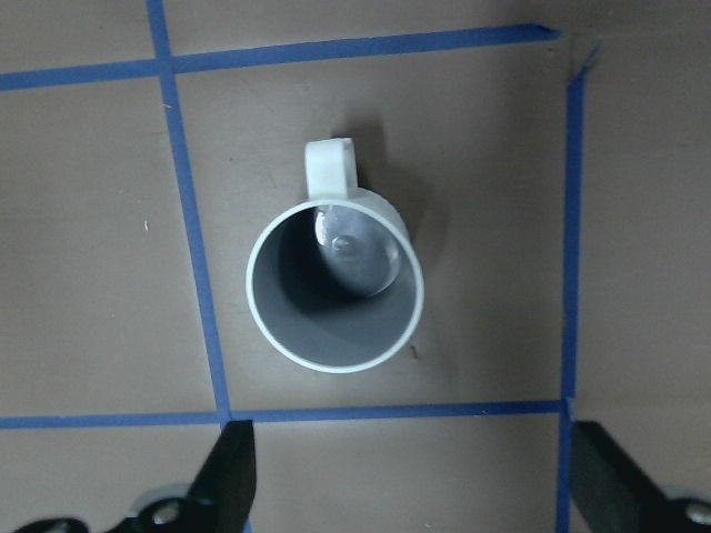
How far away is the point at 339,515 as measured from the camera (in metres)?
0.392

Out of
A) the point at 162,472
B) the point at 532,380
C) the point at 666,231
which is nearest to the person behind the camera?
the point at 666,231

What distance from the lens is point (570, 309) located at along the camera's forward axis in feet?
1.102

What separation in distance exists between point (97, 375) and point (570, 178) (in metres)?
0.344

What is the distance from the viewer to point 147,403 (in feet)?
1.221

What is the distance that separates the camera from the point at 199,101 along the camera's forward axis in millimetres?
311

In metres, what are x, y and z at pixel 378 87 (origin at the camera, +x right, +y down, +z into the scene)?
(0.008, -0.104, 0.303)

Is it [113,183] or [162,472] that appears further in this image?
[162,472]

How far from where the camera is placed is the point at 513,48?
0.964 ft

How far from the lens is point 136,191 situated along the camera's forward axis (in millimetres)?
328

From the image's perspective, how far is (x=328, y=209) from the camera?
0.324 meters

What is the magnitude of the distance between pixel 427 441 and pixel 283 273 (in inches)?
6.59

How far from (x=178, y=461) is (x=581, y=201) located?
33.5cm

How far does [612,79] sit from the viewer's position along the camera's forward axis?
0.971ft

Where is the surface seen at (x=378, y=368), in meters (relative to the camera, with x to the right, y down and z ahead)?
(0.009, 0.070, 0.356)

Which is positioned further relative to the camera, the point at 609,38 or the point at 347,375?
the point at 347,375

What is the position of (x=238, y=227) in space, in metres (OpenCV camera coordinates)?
(-0.081, -0.025, 0.332)

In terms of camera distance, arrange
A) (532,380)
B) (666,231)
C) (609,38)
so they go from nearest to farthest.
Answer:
(609,38) → (666,231) → (532,380)

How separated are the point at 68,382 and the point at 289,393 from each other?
15.9cm

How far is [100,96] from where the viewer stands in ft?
1.024

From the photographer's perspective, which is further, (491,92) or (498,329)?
(498,329)

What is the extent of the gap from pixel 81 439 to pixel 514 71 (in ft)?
1.283

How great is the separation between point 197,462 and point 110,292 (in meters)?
0.141
